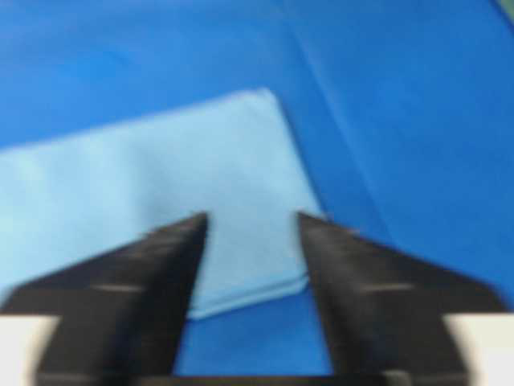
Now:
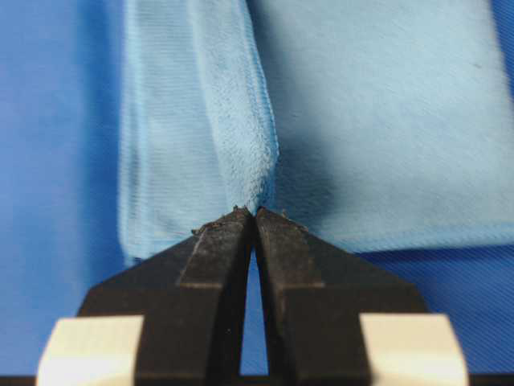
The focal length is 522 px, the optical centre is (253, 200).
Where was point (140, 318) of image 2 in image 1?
on the gripper
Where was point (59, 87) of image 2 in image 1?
out of view
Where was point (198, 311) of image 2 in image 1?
on the gripper
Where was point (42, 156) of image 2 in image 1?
out of view
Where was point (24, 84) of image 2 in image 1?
out of view
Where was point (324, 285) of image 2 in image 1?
on the gripper
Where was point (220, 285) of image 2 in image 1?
on the gripper
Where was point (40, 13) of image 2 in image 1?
out of view
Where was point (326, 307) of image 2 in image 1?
on the gripper
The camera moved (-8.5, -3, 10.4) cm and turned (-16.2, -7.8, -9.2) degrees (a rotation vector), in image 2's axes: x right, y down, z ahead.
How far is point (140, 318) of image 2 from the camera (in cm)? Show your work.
Same point in image 1: it moves with the camera, so can't triangulate
Depth ≈ 7.9 cm
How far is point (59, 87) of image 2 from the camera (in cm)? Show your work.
Same point in image 1: out of view, so can't triangulate
Depth ≈ 24.7 cm
